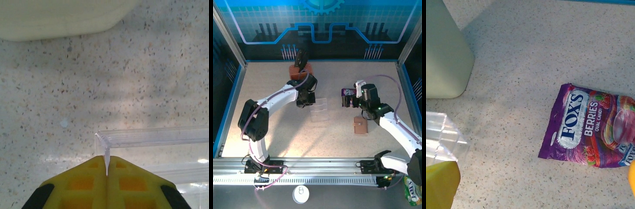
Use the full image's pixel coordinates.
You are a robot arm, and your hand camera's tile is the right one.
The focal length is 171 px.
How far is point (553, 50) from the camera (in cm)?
35.9
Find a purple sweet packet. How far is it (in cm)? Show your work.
Pixel: (603, 131)
Edge pixels: (595, 166), (611, 94)
Apparent size = sqrt((611 - 595)^2 + (166 - 94)^2) = 74 px
True size: about 11.0 cm
Distance = focal length * true size / apparent size = 171 * 11.0 / 74 = 25.4 cm
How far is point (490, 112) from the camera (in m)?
0.311
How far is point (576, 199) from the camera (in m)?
0.235
